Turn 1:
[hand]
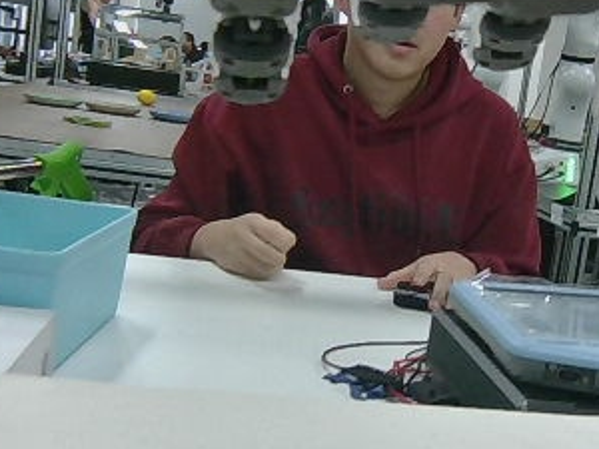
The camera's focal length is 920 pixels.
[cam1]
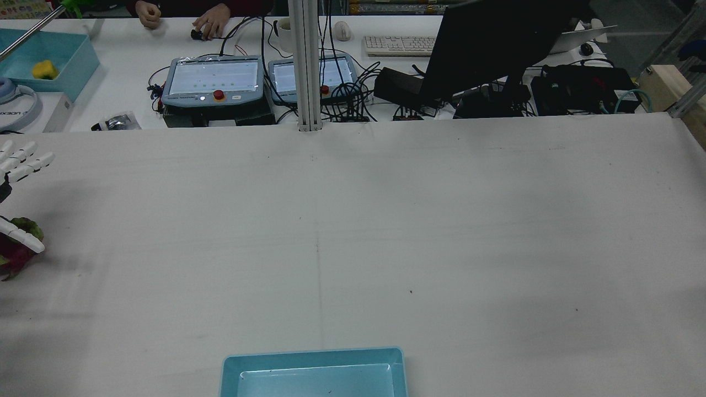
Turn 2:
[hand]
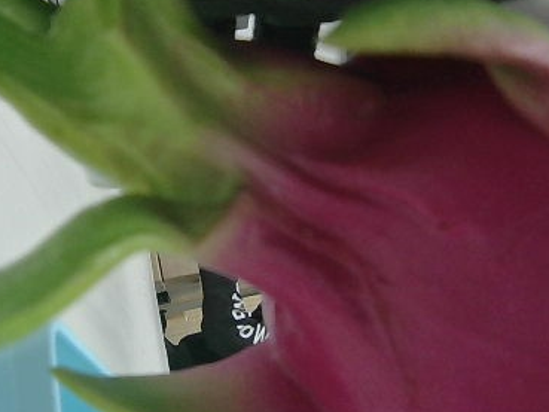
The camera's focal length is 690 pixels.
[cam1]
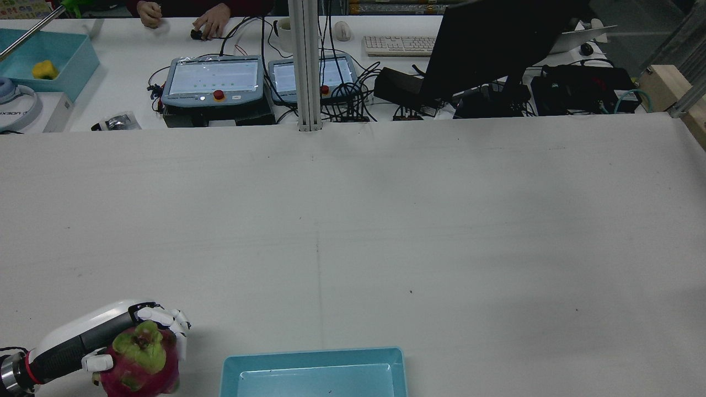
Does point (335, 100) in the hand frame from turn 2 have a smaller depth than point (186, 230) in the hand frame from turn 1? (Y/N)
Y

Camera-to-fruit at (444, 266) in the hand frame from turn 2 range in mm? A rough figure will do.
approximately 97 millimeters

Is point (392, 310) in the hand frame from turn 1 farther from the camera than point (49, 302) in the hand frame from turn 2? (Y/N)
Y

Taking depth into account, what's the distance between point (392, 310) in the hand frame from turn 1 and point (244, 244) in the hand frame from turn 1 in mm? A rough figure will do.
approximately 193 millimeters

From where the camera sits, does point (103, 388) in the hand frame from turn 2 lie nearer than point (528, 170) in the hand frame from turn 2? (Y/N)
N

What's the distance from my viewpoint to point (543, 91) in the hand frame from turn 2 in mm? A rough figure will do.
approximately 87 millimeters

